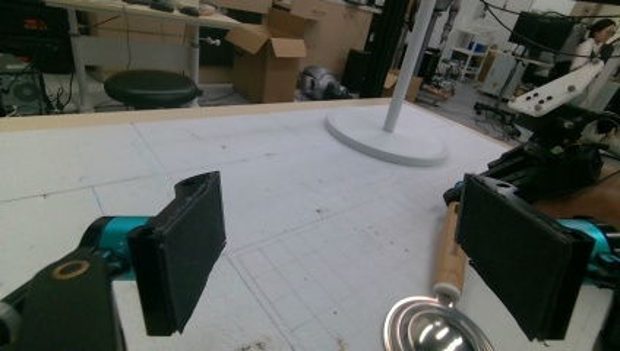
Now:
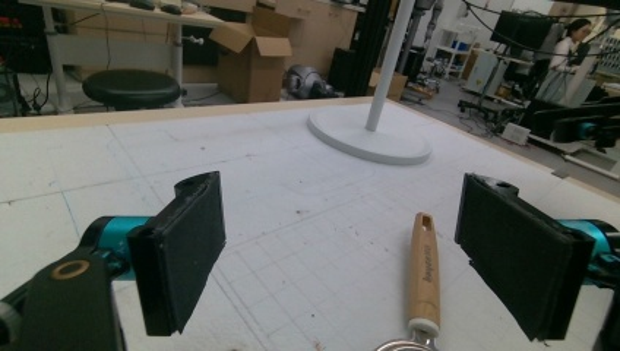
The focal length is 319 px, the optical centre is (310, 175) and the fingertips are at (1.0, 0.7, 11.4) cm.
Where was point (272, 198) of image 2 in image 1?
[292, 196]
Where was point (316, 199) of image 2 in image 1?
[336, 199]
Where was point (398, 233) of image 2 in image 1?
[418, 234]
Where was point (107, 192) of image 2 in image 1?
[134, 187]
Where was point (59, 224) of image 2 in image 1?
[90, 217]
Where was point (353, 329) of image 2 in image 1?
[375, 327]
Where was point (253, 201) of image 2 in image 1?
[274, 199]
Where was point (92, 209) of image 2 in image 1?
[121, 204]
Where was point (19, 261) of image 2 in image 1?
[56, 251]
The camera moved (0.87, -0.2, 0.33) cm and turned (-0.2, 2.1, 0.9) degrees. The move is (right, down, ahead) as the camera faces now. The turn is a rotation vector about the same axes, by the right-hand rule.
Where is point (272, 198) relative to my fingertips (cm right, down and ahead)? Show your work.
In image 1: (292, 196)
Lens distortion: small
Without the rotation = (292, 196) rotated by (0.2, -2.1, -0.9) degrees = (281, 195)
Disparity in x = 281 - 272 = 9 px, too small to triangulate
Depth by eye ≈ 32.3 cm
Right of the camera = (x - centre x) · depth / focal length = (272 - 310) · 32.3 / 319 = -3.8 cm
Down from the camera = (y - centre y) · depth / focal length = (198 - 175) · 32.3 / 319 = 2.3 cm
From the fingertips = (right, down, depth) - fingertips = (-3.8, 2.3, 32.3) - (1.0, 0.7, 11.4) = (-4.8, 1.6, 20.9) cm
Between the fingers? no
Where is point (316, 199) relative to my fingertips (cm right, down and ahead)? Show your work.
In image 1: (336, 199)
Lens distortion: small
Without the rotation = (336, 199) rotated by (0.2, -2.1, -0.9) degrees = (325, 198)
Disparity in x = 325 - 316 = 9 px, too small to triangulate
Depth by eye ≈ 33.7 cm
Right of the camera = (x - centre x) · depth / focal length = (316 - 310) · 33.7 / 319 = 0.6 cm
Down from the camera = (y - centre y) · depth / focal length = (199 - 175) · 33.7 / 319 = 2.5 cm
From the fingertips = (right, down, depth) - fingertips = (0.6, 2.5, 33.7) - (1.0, 0.7, 11.4) = (-0.4, 1.8, 22.3) cm
Between the fingers? no
